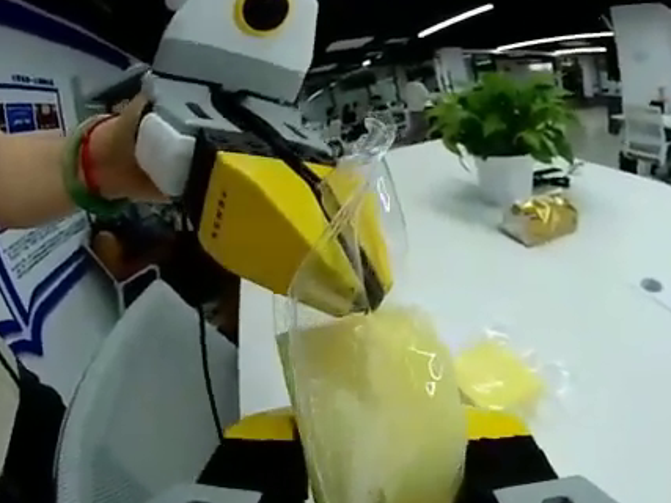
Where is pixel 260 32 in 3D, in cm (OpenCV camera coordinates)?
(-3.8, -10.0, 12.6)

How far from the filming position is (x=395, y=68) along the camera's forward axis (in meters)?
4.955

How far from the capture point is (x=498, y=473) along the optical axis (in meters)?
0.058

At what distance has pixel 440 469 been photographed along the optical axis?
6.4cm

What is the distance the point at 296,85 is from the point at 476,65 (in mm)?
5795

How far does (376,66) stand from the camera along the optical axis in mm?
4991

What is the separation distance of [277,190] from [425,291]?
18.23 inches

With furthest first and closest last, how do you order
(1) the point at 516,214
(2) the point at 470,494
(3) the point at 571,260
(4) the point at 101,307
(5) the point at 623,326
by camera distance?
(4) the point at 101,307, (1) the point at 516,214, (3) the point at 571,260, (5) the point at 623,326, (2) the point at 470,494

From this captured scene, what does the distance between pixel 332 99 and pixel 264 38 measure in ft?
18.815

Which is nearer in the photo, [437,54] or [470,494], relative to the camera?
[470,494]

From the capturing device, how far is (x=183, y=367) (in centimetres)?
39.1

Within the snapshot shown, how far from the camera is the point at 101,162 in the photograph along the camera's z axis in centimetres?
16.6

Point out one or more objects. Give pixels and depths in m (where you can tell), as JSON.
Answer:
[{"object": "clear plastic bag", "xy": [371, 363]}, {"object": "yellow silicone block", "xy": [382, 434], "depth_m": 0.067}, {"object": "grey chair", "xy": [140, 425], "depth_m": 0.286}, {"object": "potted plant", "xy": [508, 120], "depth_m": 0.604}]

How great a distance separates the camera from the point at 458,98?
69.1 centimetres

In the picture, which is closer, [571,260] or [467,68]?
[571,260]

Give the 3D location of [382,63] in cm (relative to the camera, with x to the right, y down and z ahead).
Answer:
(71.2, -320.1, 496.2)

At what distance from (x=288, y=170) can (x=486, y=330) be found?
0.381m

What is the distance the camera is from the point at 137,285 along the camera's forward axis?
1.706 meters
